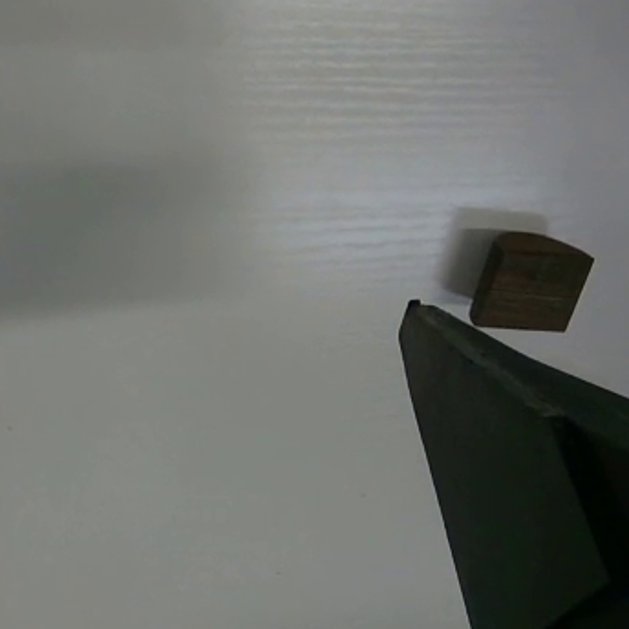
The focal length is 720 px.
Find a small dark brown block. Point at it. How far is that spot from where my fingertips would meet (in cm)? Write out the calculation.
Where the fingertips would meet: pixel (184, 319), depth: about 14.9 cm
Small dark brown block: pixel (533, 278), depth: about 23.6 cm
Ahead = object depth - fingertip depth = 23.6 - 14.9 = 8.7 cm
Right of the fingertips: about 11.1 cm
Down from the fingertips: about -0.2 cm
Total distance = sqrt(ahead^2 + right^2 + down^2) = sqrt(8.7^2 + 11.1^2 + (-0.2)^2) = 14.1 cm
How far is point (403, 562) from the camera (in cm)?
31.4
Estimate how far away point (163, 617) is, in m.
0.309
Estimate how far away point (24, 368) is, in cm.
24.5
